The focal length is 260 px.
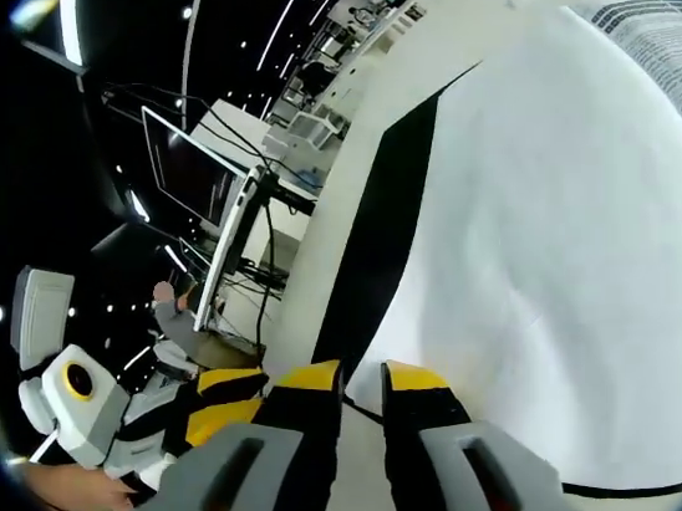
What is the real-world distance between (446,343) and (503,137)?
12.9 centimetres

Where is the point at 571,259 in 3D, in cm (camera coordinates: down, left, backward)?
(0.2, -8.7, -7.1)

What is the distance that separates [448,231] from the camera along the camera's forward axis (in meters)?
0.149

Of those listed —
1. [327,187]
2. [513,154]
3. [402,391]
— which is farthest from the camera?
[327,187]

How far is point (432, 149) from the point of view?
205mm

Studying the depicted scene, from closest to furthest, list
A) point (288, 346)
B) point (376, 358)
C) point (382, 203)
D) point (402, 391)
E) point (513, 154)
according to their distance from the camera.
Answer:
point (402, 391) → point (513, 154) → point (376, 358) → point (382, 203) → point (288, 346)

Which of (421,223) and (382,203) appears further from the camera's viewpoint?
(382,203)

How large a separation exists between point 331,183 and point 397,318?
13.92 inches

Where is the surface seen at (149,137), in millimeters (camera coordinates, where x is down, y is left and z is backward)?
(-220, 368, -364)

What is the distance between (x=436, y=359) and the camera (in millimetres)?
116

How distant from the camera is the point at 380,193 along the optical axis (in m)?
0.263

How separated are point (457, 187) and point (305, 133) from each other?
3215 millimetres

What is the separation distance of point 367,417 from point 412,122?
0.965 ft

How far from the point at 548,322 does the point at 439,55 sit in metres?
0.406

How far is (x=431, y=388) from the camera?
0.090 m

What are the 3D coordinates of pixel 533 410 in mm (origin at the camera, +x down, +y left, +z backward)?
(56, -66, -61)

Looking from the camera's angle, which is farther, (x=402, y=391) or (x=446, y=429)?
(x=402, y=391)

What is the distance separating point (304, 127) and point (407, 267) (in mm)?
3173

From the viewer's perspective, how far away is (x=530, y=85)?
0.374 feet

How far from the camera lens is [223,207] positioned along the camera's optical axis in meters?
0.510

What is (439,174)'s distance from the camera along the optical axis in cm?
18.0

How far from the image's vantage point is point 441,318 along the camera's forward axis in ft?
0.413
